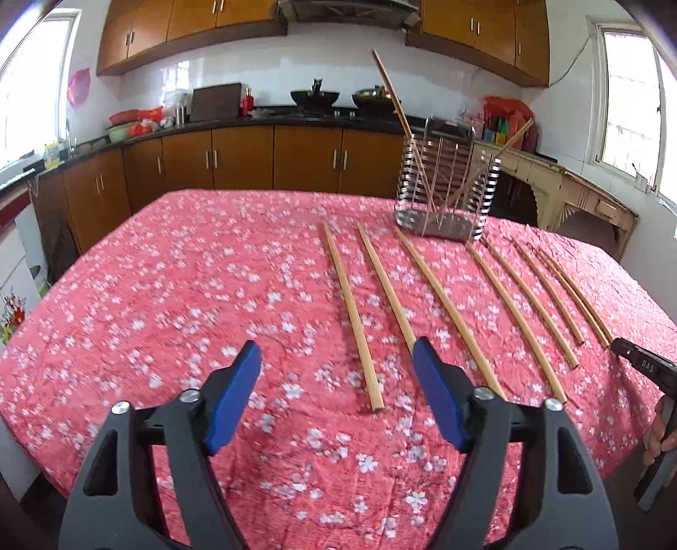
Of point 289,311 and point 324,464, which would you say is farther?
point 289,311

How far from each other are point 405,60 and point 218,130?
143.2 cm

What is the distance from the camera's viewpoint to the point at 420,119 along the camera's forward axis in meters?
1.678

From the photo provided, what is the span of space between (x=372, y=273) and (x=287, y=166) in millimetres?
1308

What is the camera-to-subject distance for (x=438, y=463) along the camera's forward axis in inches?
4.26

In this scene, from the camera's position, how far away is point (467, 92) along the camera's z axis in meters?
1.525

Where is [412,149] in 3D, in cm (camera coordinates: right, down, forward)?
(9.8, -16.5, 30.6)

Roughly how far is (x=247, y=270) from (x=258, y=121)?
52.46 inches

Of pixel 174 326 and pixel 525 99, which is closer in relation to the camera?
pixel 174 326

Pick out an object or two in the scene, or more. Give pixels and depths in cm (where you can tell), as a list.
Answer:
- red flowered tablecloth (190, 296): 20.4 cm
- wire utensil holder (444, 190)

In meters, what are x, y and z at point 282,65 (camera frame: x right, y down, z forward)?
(-0.408, -1.539, 1.428)

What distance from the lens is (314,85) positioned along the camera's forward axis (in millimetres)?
1278

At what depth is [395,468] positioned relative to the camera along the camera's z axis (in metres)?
0.107

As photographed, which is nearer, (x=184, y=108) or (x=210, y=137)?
(x=210, y=137)

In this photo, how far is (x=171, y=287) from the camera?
8.26 inches

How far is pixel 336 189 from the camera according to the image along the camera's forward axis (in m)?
1.462

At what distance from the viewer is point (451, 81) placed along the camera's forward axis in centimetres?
148.8

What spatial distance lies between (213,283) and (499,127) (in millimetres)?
2234
